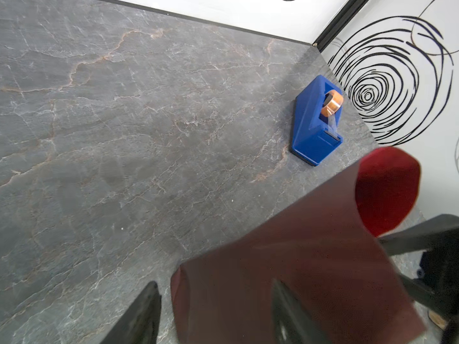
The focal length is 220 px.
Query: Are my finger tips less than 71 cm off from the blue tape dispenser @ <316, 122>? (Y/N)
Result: Y
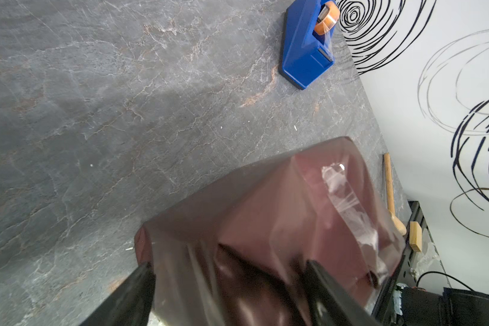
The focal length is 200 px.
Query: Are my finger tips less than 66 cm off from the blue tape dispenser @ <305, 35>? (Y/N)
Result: Y
